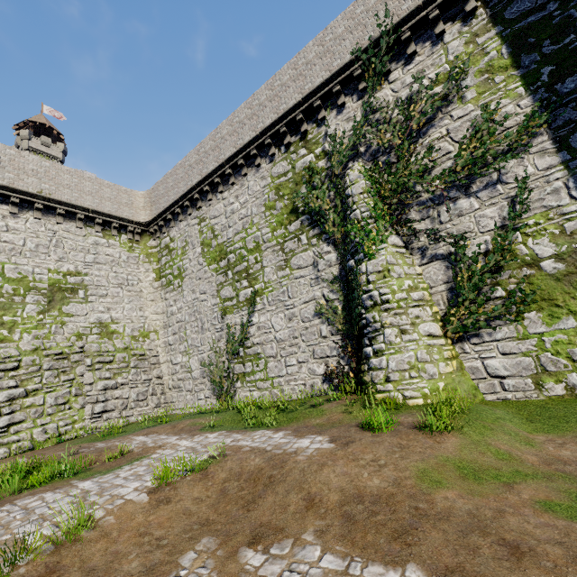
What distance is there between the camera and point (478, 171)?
914 cm

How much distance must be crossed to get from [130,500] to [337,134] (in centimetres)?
1403

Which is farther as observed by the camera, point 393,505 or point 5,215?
point 5,215

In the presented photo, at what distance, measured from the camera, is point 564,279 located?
26.2ft

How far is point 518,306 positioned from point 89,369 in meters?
19.2

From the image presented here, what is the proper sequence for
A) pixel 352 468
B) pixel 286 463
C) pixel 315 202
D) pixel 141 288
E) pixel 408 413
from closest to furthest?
1. pixel 352 468
2. pixel 286 463
3. pixel 408 413
4. pixel 315 202
5. pixel 141 288

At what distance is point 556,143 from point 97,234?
73.5 ft

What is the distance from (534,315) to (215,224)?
15.2 metres

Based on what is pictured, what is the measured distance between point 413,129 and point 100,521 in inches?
554

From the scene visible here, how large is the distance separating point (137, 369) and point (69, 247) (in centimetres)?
821

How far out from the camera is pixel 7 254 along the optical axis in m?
14.6

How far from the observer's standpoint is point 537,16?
29.1 ft

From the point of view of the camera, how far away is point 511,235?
8516mm

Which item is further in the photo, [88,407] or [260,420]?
[88,407]

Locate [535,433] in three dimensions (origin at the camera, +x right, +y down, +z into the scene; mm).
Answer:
(5565, 3266, 6512)

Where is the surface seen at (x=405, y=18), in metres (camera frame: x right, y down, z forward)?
(4.38, -10.13, 10.83)

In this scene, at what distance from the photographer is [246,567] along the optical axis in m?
3.83

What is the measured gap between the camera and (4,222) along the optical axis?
49.0ft

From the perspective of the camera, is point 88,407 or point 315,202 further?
point 88,407

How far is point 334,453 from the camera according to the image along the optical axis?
6.05 meters

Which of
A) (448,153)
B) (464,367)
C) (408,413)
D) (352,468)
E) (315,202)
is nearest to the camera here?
(352,468)

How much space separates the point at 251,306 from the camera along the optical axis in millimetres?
14602

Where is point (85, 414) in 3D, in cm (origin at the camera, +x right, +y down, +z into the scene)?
(-1019, 630, 1446)
